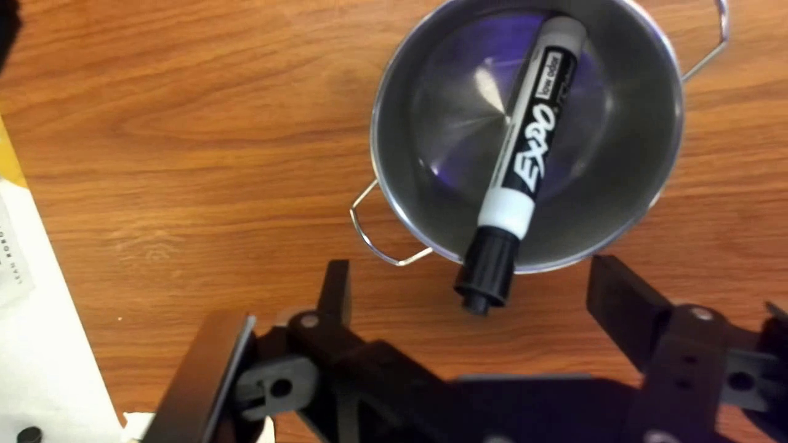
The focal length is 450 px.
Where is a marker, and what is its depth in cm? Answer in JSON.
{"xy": [482, 283], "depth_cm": 14.2}
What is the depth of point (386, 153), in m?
0.167
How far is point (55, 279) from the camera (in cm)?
134.7
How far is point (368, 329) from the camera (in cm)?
26.5
